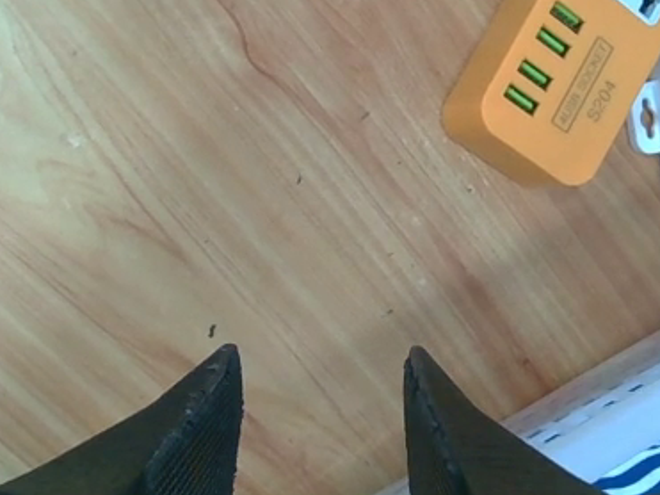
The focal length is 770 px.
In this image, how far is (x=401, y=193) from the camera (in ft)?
0.890

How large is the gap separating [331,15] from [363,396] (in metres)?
0.133

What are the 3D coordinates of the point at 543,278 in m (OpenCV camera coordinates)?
(0.081, 0.012, 0.288)

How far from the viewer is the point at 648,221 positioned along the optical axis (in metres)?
0.296

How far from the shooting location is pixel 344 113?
0.866ft

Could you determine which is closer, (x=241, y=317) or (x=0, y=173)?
(x=0, y=173)

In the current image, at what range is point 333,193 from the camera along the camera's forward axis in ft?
0.871

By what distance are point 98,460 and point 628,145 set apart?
0.835ft

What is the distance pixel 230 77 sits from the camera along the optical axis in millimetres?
254

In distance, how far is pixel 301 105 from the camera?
26.0cm

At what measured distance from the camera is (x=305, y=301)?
0.266 metres

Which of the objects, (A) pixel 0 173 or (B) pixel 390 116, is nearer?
(A) pixel 0 173

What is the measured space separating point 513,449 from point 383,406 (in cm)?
18.8

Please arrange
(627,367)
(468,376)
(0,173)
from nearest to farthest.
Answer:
(0,173)
(627,367)
(468,376)

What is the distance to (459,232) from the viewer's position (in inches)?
10.95

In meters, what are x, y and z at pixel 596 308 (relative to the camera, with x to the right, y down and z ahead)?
(0.104, 0.024, 0.294)

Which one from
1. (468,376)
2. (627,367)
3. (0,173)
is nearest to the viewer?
(0,173)

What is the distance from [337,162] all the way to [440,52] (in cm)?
5.4

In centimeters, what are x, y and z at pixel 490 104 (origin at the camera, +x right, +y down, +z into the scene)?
(5.1, -4.5, 24.3)

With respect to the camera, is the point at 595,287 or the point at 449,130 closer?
the point at 449,130

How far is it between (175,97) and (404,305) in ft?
0.350

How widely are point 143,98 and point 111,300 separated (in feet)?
0.215

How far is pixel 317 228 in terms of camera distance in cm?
26.5
